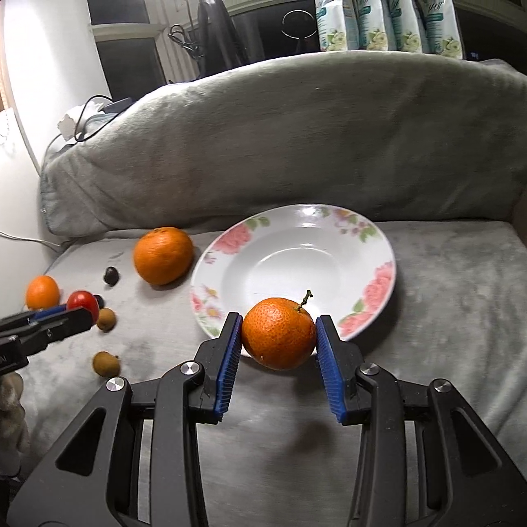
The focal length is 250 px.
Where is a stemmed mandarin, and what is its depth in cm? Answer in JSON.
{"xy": [278, 338], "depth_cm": 10.3}
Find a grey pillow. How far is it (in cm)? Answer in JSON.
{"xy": [295, 142], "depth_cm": 23.4}
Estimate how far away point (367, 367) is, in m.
0.078
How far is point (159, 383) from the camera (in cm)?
6.8
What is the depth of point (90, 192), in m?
0.338
